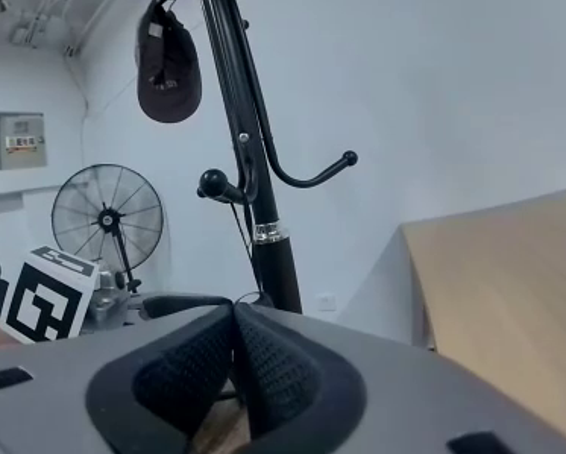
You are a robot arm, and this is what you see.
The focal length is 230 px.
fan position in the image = (106, 225)
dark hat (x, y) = (167, 56)
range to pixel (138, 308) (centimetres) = 18
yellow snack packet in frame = No.
